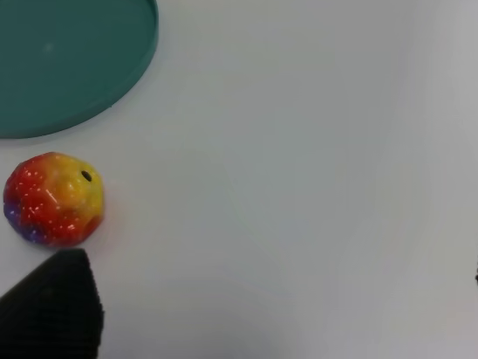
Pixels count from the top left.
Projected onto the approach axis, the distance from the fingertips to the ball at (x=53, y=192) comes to 0.242 m.
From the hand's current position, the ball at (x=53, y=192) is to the left.
